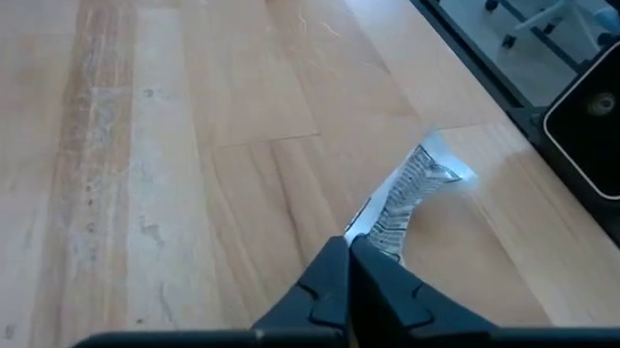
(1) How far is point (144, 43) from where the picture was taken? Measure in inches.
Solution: That's 6.8 inches.
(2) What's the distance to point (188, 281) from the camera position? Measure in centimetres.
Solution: Looks like 10.2 centimetres.
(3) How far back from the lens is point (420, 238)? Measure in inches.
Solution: About 4.7 inches.
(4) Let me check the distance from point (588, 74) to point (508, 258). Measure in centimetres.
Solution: It's about 7.4 centimetres.
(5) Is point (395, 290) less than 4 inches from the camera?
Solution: yes
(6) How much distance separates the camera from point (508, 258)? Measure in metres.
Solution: 0.120 metres.
